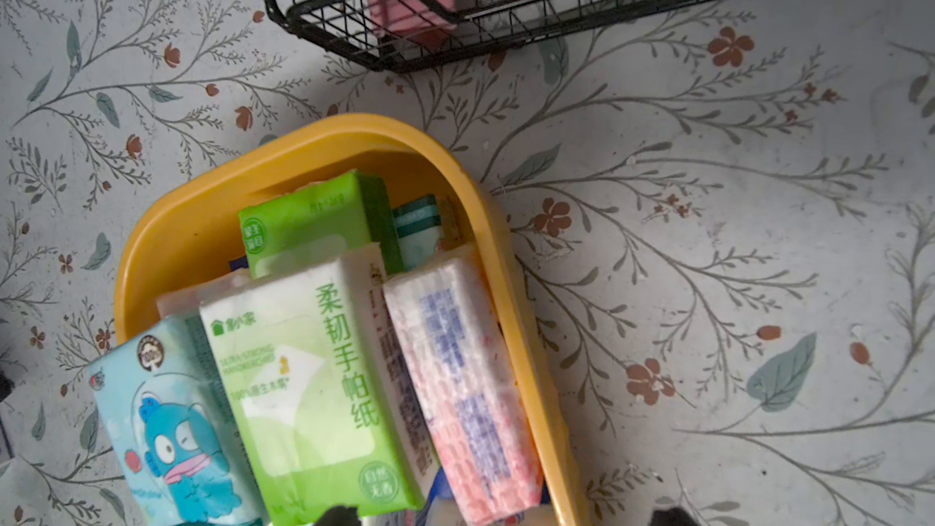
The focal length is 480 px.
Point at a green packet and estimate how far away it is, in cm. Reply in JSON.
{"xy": [306, 350], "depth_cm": 14.4}
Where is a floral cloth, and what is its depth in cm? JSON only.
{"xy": [863, 226], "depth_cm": 17.9}
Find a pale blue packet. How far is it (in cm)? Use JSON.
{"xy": [165, 412], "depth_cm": 16.0}
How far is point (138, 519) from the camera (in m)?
0.300
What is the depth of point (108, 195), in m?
0.286
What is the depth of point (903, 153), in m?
0.174
